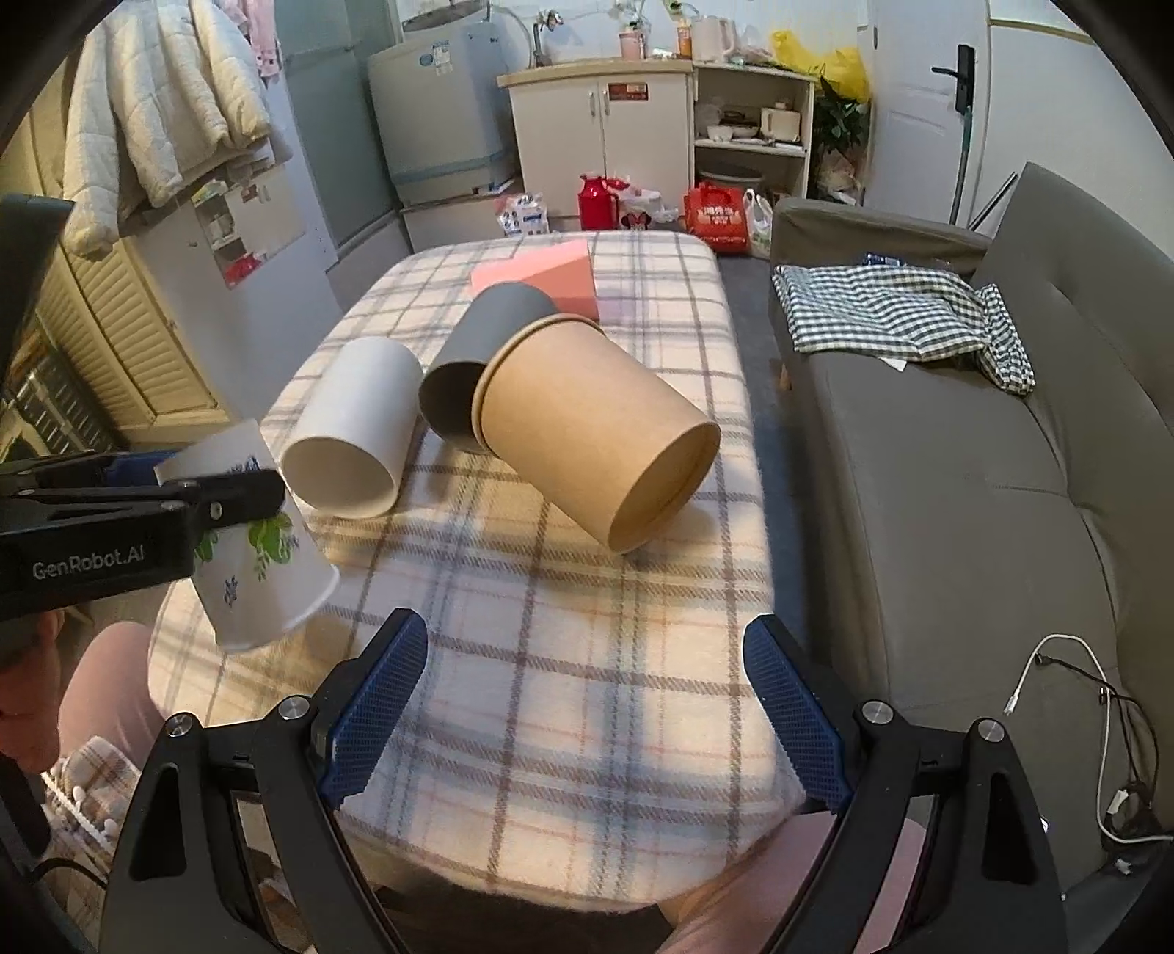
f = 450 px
<question>Going by the photo, to move the white cup at (344, 459) to where the brown kraft-paper cup at (564, 405) is, would you go right or left?</question>
<answer>Right</answer>
<question>Should the white cup at (344, 459) go down or up in the frame in order to reach the pink box at (556, 269)?</question>
<answer>Up</answer>
<question>The white cup at (344, 459): which way does the pink box at (556, 269) have to move to get there, right or left?</question>
<answer>Left</answer>
<question>is the brown kraft-paper cup at (564, 405) narrow enough for a gripper opening of 20 centimeters? True or false?</question>
<answer>True</answer>
<question>Does the brown kraft-paper cup at (564, 405) have to move farther from or closer to the camera to get to the pink box at (556, 269)?</question>
<answer>Farther</answer>
